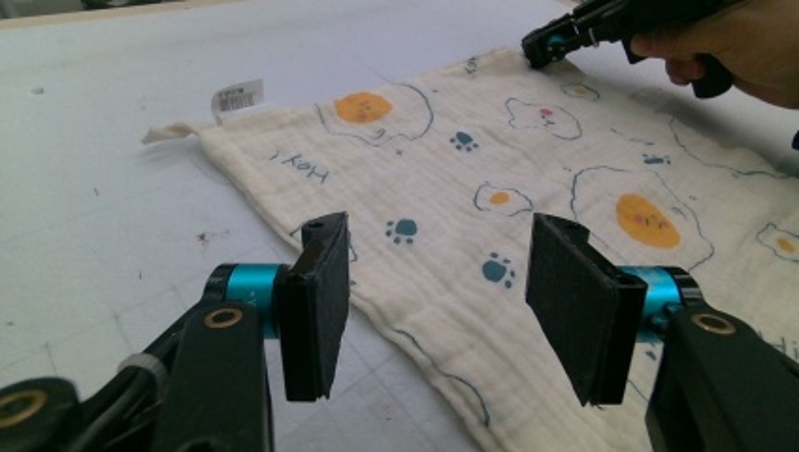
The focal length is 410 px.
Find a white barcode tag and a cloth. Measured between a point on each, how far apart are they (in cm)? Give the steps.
White barcode tag: at (240, 96), depth ≈ 24.3 cm
Cloth: at (477, 145), depth ≈ 24.8 cm
Gap in the image plane ≈ 14.5 cm
Depth gap = 24.8 − 24.3 = 0.5 cm
Total distance = √(gap in the image plane² + depth gap²) = √(14.5² + 0.5²) = 14.5 cm
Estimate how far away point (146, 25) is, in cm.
30.5
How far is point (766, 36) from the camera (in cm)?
25.1
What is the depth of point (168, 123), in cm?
22.5
